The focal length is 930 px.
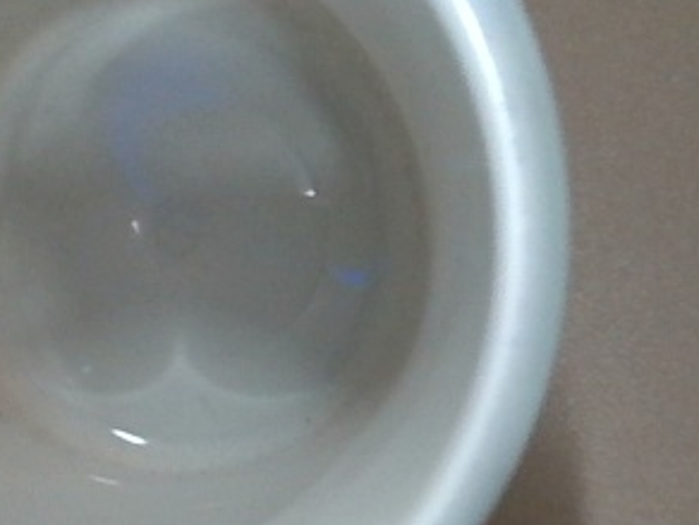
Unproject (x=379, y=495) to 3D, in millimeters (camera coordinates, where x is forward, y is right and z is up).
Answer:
(96, 3, -24)

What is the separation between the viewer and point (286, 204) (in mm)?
169

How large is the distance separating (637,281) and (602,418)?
26 mm

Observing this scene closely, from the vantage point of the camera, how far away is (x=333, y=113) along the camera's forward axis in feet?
0.552

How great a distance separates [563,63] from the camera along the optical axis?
0.555 feet

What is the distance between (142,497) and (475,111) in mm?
87

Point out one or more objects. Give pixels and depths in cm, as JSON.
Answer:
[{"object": "mug", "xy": [27, 245], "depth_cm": 16.7}]

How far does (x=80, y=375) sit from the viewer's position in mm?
168

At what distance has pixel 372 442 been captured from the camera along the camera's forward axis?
123mm

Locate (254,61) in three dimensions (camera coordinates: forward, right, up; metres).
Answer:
(0.167, -0.017, 0.035)

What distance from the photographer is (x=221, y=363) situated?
0.169 metres

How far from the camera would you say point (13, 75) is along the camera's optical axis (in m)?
0.158

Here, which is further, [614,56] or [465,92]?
[614,56]

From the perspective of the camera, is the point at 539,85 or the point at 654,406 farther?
the point at 654,406

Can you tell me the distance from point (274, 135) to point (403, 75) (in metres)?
0.060

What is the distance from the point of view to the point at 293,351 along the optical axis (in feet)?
0.556

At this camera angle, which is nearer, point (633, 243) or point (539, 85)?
point (539, 85)

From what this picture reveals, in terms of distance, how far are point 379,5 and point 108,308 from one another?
0.287ft
